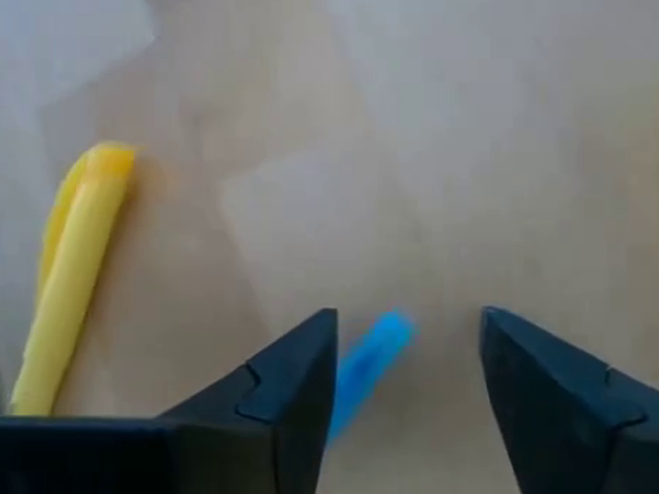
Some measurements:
Tell me the distance from the viewpoint to the blue pen at (374, 355).
Answer: 4.3 inches
Tell me the distance between the yellow pen at (72, 270) and the blue pen at (374, 355).
Answer: 3.3 inches
How far off is point (96, 320) from point (322, 223)?
Answer: 2.8 inches
